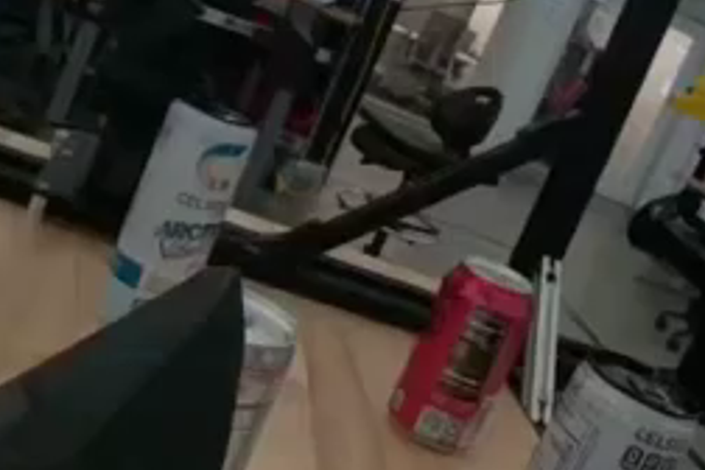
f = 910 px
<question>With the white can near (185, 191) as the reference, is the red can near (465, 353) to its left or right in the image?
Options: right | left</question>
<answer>right</answer>
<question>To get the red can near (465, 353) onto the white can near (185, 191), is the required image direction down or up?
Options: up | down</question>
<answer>up</answer>
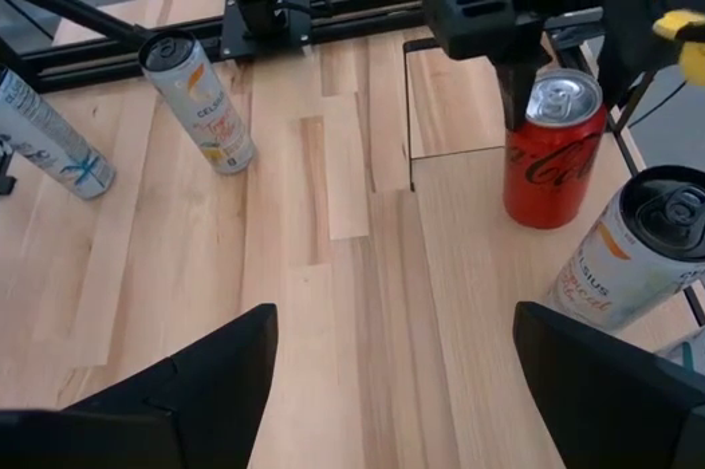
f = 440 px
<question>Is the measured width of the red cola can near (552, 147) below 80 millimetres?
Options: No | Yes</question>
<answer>Yes</answer>
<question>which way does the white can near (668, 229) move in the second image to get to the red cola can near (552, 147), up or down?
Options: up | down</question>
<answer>up</answer>
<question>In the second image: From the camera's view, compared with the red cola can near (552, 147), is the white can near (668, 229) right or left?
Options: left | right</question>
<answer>right</answer>
